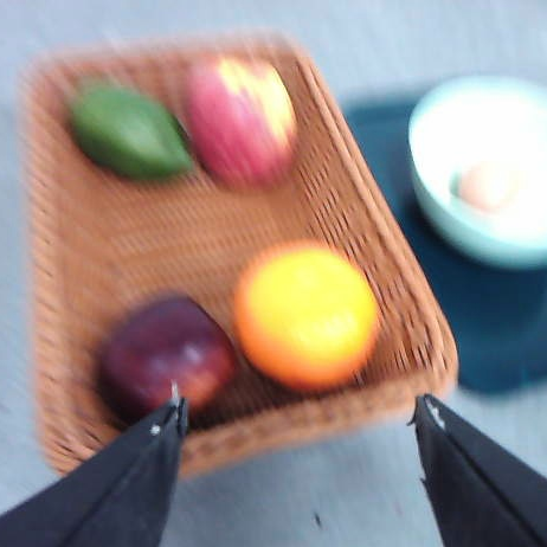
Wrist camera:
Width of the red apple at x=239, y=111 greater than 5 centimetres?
yes

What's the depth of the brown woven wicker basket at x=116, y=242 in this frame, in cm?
35.4

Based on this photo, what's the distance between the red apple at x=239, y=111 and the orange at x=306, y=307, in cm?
14.5

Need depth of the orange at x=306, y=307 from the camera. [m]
0.265

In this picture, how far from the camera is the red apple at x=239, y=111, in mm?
337

